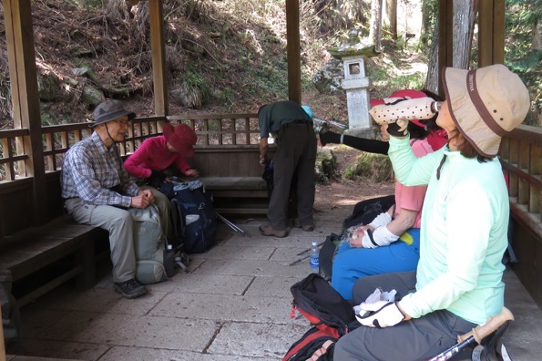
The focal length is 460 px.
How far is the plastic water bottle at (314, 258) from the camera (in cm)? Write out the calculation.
Opposite edges: (314, 240), (314, 272)
Real size ≈ 24.4 cm
Size in pixels = 272 - 240 = 32 px
Depth = focal length · real size / size in pixels = 460 · 24.4 / 32 = 350.8 cm
